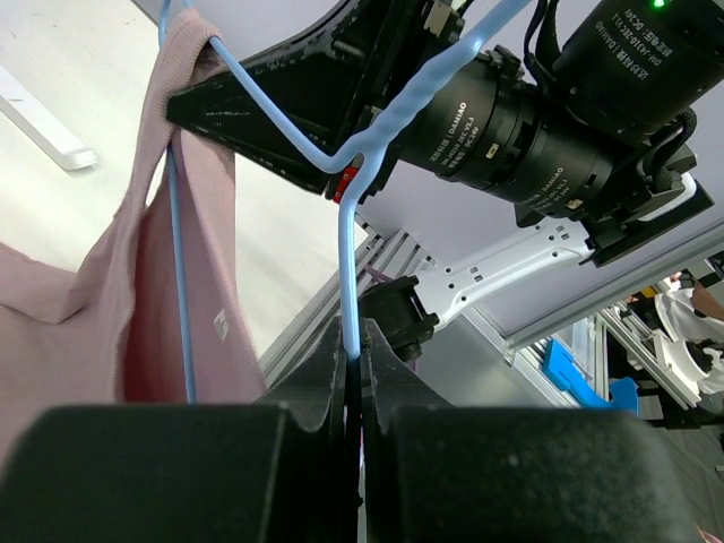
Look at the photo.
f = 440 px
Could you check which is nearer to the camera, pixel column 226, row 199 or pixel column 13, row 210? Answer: pixel column 226, row 199
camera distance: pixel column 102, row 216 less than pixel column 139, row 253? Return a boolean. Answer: false
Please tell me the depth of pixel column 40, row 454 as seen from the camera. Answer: around 3.2 cm
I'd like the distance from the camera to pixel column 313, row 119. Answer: around 19.7 cm
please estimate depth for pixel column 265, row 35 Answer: around 71.9 cm
